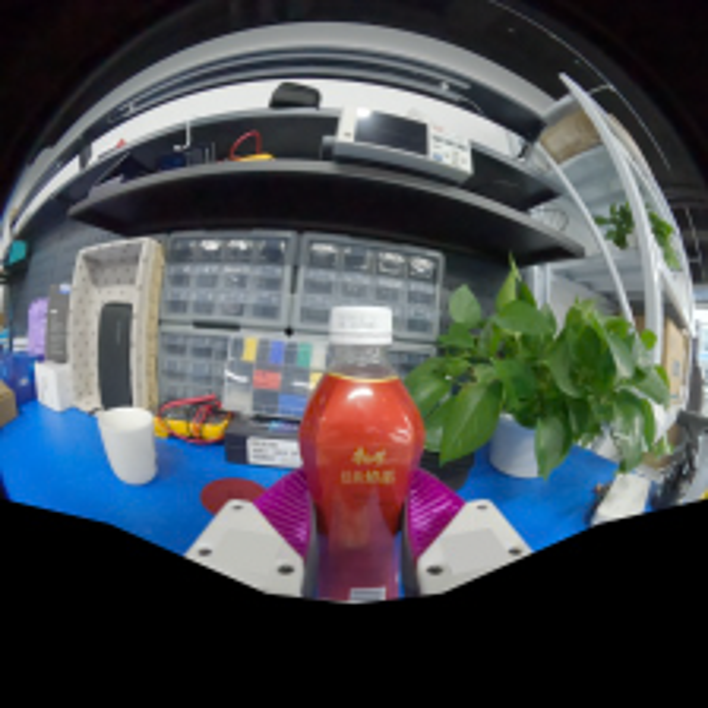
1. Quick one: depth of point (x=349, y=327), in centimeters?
around 10.2 centimeters
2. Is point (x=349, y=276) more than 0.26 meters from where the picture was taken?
yes
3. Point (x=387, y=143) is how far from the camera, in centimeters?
around 30.6 centimeters
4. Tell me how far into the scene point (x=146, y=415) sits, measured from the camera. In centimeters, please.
around 28.0 centimeters
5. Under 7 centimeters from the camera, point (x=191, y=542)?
no
